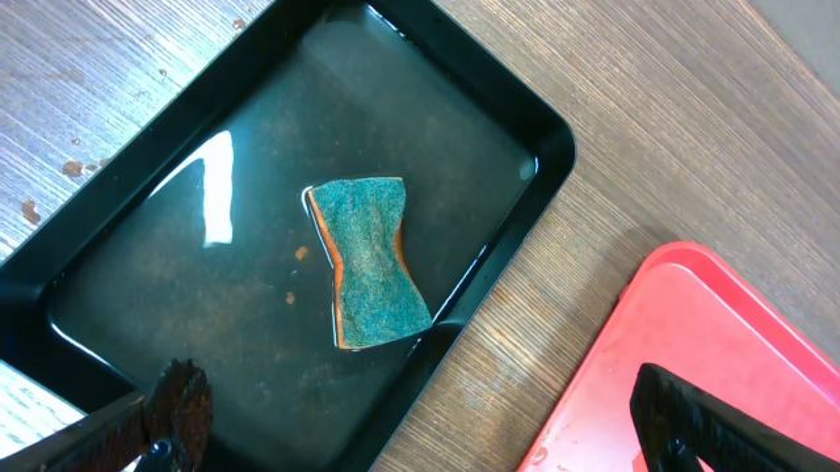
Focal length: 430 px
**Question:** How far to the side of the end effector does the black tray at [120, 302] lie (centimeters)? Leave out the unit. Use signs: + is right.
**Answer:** -15.5

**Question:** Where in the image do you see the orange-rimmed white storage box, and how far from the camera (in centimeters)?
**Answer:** can't see any orange-rimmed white storage box

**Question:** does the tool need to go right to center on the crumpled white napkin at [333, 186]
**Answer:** crumpled white napkin not found

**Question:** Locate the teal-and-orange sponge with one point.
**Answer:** [372, 262]

